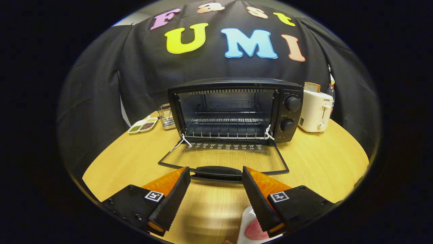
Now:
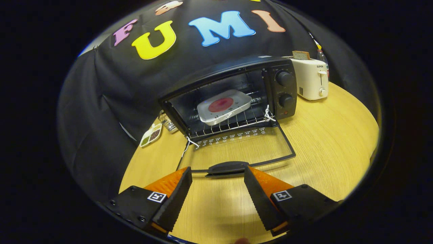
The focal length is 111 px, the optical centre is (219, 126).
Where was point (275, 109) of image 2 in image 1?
[275, 132]
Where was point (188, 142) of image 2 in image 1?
[182, 140]
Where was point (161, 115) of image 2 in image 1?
[160, 110]
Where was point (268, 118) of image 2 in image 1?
[268, 136]
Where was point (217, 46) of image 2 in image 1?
[237, 61]
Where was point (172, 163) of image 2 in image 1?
[156, 157]
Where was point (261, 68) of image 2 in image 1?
[275, 89]
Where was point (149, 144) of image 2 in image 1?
[138, 133]
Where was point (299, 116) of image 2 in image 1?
[294, 143]
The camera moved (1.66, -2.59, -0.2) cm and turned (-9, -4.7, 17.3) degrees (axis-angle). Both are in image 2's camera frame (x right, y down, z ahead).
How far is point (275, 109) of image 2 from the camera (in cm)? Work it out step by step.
In image 1: (275, 132)
Lens distortion: too large to triangulate
Estimated depth ~ 24.4 cm
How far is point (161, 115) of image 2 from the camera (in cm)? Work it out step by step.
In image 1: (160, 110)
Lens distortion: too large to triangulate
Estimated depth ~ 42.5 cm
